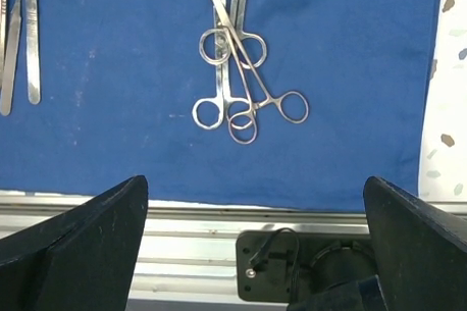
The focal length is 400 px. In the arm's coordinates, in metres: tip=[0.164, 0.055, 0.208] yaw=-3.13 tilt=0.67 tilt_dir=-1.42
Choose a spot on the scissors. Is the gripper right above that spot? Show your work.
Scissors: pixel (234, 39)
Going straight down, the gripper lands at: (282, 108)
Offset right in the picture: about -0.040 m
Offset up in the picture: about 0.057 m
Picture right, in the arm's axes = (cos(yaw), sin(yaw)) = (cos(-3.13), sin(-3.13)) = (-1.000, -0.012)
Picture up, in the arm's axes = (-sin(yaw), cos(yaw)) = (0.012, -1.000)
Move = offset right * picture right + offset up * picture up = -0.040 * (-1.000, -0.012) + 0.057 * (0.012, -1.000) = (0.041, -0.057) m
Target = tip + move = (0.164, 0.055) + (0.041, -0.057) = (0.205, -0.002) m
Distance to move = sqrt(0.041^2 + (-0.057)^2) = 0.070 m
Lined up (within 0.02 m)? 0.070 >= 0.02, so no
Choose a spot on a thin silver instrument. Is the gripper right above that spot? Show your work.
Thin silver instrument: pixel (16, 14)
Going straight down, the gripper lands at: (282, 108)
Offset right in the picture: about -0.228 m
Offset up in the picture: about 0.079 m
Picture right, in the arm's axes = (cos(yaw), sin(yaw)) = (cos(-3.13), sin(-3.13)) = (-1.000, -0.012)
Picture up, in the arm's axes = (-sin(yaw), cos(yaw)) = (0.012, -1.000)
Move = offset right * picture right + offset up * picture up = -0.228 * (-1.000, -0.012) + 0.079 * (0.012, -1.000) = (0.229, -0.076) m
Target = tip + move = (0.164, 0.055) + (0.229, -0.076) = (0.393, -0.021) m
Distance to move = sqrt(0.229^2 + (-0.076)^2) = 0.241 m
Lined up (within 0.02 m)? 0.241 >= 0.02, so no
